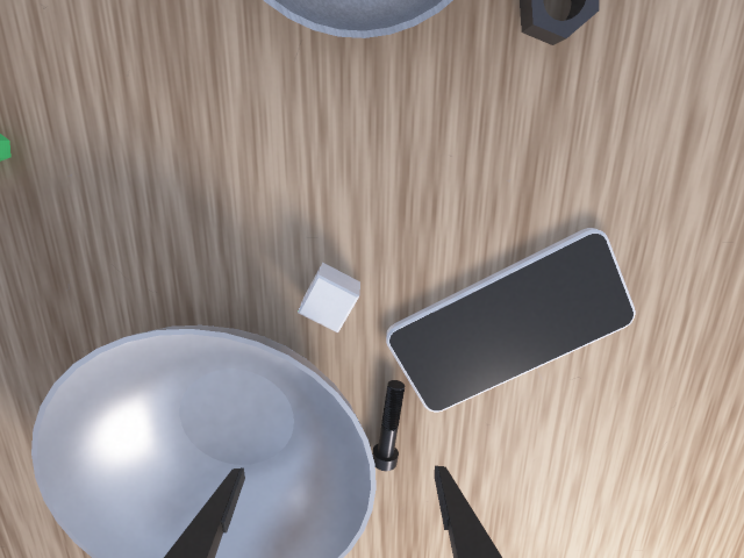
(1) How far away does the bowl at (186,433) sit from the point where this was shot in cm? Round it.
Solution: approx. 30 cm
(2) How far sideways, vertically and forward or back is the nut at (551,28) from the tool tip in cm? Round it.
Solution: right by 10 cm, up by 16 cm, forward by 12 cm
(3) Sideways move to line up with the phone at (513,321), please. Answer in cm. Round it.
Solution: right by 10 cm
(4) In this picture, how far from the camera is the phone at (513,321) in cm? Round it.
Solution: approx. 27 cm
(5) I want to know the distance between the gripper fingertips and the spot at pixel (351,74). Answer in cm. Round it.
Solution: approx. 20 cm
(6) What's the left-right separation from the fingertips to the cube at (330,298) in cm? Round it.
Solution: left by 1 cm
